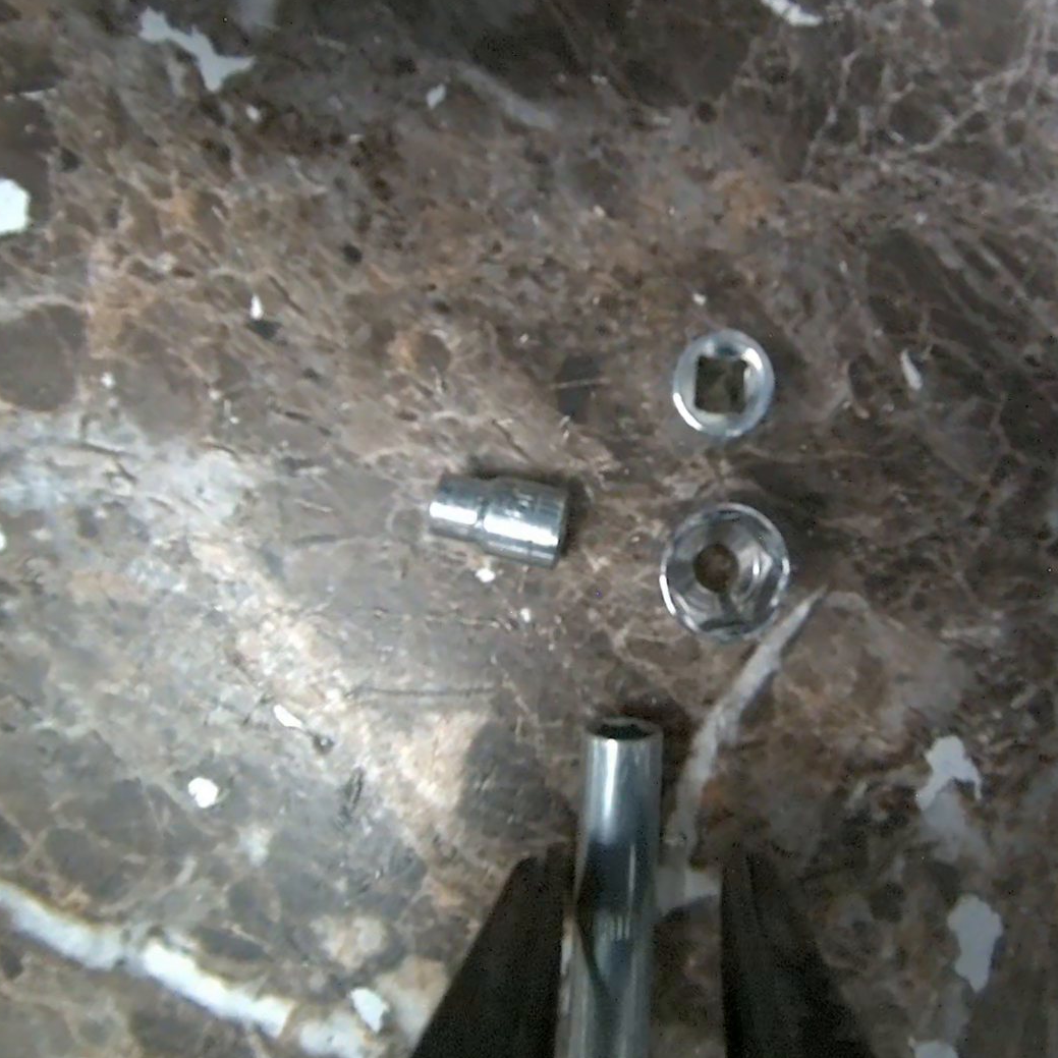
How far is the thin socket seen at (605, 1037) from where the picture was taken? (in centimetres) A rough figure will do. 10
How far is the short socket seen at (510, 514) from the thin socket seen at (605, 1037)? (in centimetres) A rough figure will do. 7
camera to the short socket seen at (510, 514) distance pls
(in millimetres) 94
